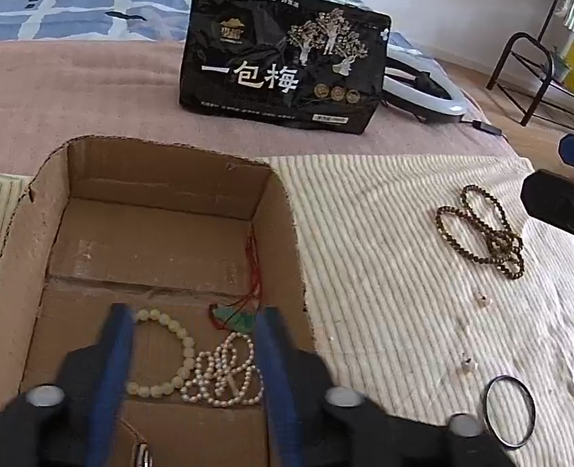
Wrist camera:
[request] Quick one: depth of the black snack bag seen at (285,69) (m)? A rough figure will do. Leave out the unit.
[reply] 0.44
[request] Next, the distance between the spot at pixel (16,83) and the black snack bag seen at (285,69). Answer in m. A rough figure will do. Leave out the unit.
[reply] 0.32
[request] dist the open cardboard box seen at (285,245) to the spot at pixel (74,62) (m)? A rough figure will do. Leave out the unit.
[reply] 0.39
[request] Depth check: is the open cardboard box seen at (285,245) in front of the spot at pixel (426,261) from the camera's point of view? True or false?
[reply] true
[request] distance the spot at pixel (371,194) and the spot at pixel (340,289)
Answer in m. A rough figure will do. Leave out the unit.
[reply] 0.13
[request] If I'm looking through this camera, how far away is the spot at pixel (276,356) (m)? A rough figure will do. Leave out the unit.
[reply] 0.10
[request] From this vantage point, how far off is the spot at pixel (340,289) (m)? A rough figure will do. Leave out the unit.
[reply] 0.34
[request] Depth reading at the spot at pixel (74,62) (m)? A rough figure will do. Leave out the unit.
[reply] 0.45
